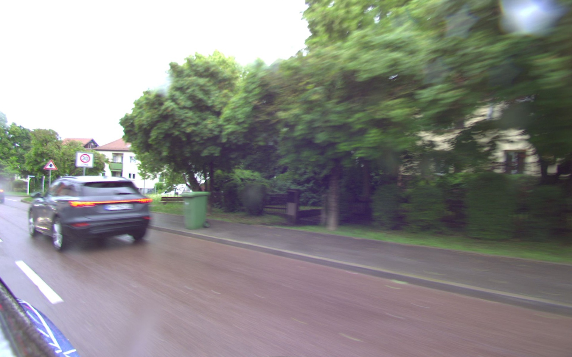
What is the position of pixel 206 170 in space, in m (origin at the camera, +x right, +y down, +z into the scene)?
(-3.64, -0.34, 14.52)

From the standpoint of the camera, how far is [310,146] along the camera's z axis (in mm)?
8264

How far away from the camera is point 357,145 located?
7.23 meters

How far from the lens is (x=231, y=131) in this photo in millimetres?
8253

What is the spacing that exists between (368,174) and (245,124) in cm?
633

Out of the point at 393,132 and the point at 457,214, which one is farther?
the point at 457,214

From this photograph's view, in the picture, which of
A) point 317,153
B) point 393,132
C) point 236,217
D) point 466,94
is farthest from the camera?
point 236,217

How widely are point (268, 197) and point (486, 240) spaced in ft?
28.7

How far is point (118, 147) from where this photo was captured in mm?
54023

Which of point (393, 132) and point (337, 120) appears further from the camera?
point (337, 120)

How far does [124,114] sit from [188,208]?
469 cm

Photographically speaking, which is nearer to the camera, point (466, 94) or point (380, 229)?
point (466, 94)

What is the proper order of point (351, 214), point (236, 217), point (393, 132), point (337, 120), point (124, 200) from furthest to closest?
point (236, 217), point (351, 214), point (337, 120), point (393, 132), point (124, 200)

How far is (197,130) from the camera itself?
9.48 metres

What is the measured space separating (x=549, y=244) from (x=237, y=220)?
9.49m

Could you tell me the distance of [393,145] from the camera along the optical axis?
21.4 feet

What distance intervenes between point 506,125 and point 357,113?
296cm

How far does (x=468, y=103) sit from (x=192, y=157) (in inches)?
382

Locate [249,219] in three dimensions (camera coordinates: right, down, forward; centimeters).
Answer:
(-134, 174, 1261)

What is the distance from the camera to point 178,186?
27.6 m

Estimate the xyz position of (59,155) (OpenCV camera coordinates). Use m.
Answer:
(-17.92, -1.71, 24.01)

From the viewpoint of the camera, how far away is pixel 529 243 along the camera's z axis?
23.1ft

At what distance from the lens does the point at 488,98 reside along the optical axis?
4.77m
